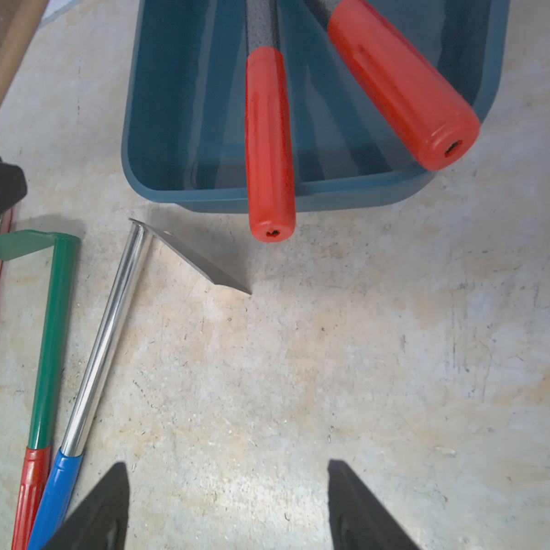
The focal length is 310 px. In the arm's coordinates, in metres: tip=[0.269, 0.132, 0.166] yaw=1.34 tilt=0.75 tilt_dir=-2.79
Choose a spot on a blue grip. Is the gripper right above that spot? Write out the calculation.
Blue grip: at (64, 472)
Spot straight below the gripper: (326, 391)
Gap right in the picture ≈ -0.262 m
Gap up in the picture ≈ -0.095 m
Picture right, in the arm's axes = (cos(yaw), sin(yaw)) = (cos(1.34), sin(1.34)) = (0.229, 0.973)
Picture up, in the arm's axes = (-sin(yaw), cos(yaw)) = (-0.973, 0.229)
Move = gap right · picture right + gap up · picture up = -0.262 · (0.229, 0.973) + (-0.095) · (-0.973, 0.229) = (0.032, -0.277) m
New position = tip + move = (0.269, 0.132) + (0.032, -0.277) = (0.301, -0.145) m
Length of the move = √(0.032² + (-0.277)²) = 0.279 m
Lined up (within 0.02 m)? 0.279 ≥ 0.02, so no
